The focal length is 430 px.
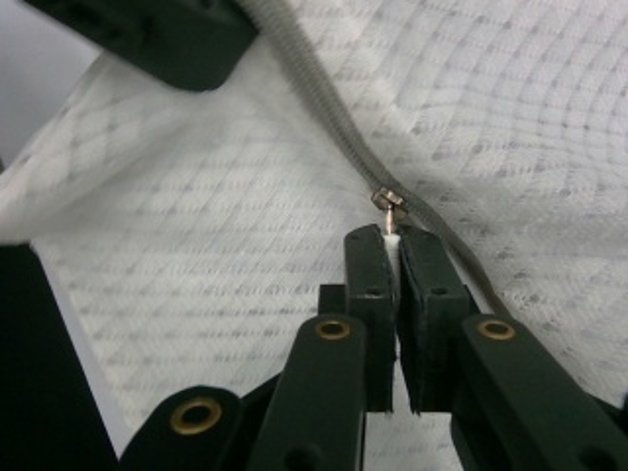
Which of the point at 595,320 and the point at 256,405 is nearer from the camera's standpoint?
the point at 256,405

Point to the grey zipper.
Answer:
(328,89)

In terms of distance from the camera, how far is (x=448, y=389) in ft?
0.240

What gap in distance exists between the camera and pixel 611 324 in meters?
0.121

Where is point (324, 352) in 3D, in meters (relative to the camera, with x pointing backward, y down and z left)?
(-0.063, 0.017, -0.002)

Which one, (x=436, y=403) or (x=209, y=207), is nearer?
(x=436, y=403)

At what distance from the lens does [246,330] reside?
12.5cm

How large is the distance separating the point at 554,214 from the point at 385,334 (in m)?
0.077

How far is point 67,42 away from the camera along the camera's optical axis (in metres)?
0.190

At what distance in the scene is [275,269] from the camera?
126 mm

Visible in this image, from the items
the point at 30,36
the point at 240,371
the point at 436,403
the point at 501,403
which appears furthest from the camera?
the point at 30,36

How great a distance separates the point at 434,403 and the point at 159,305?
0.086 m

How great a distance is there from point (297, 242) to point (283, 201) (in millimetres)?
13

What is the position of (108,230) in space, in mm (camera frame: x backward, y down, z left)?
(-128, -1, 58)

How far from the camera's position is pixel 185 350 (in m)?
0.124

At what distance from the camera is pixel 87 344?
0.126 metres

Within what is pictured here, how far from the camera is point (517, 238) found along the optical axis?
4.73 inches

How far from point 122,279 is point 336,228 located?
6.4 cm
